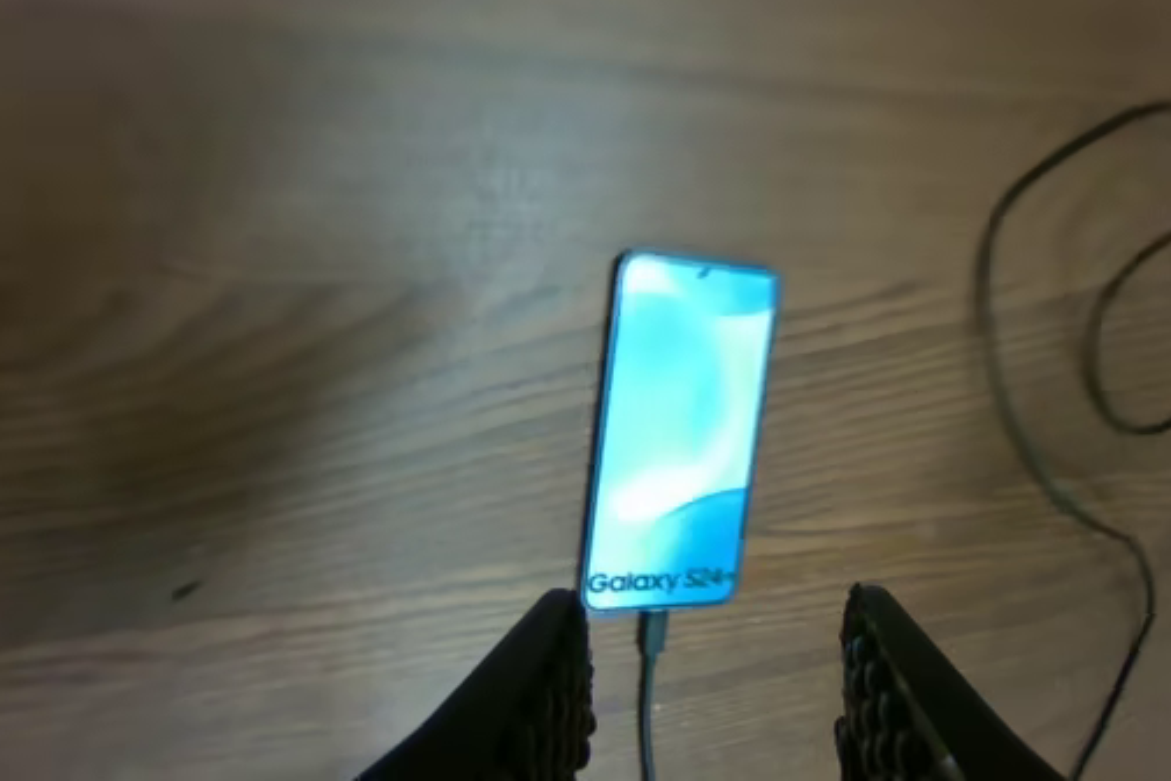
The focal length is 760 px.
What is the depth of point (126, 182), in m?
0.24
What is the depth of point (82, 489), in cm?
25.4
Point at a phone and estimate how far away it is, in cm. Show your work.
Location: (695, 303)
Opposite edges: (656, 608), (700, 258)
Size in pixels = √((700 - 656)² + (608 - 258)²) = 353 px
True size ≈ 15.9 cm
Depth = focal length · true size / size in pixels = 760 · 15.9 / 353 = 34.2 cm
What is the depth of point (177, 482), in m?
0.27
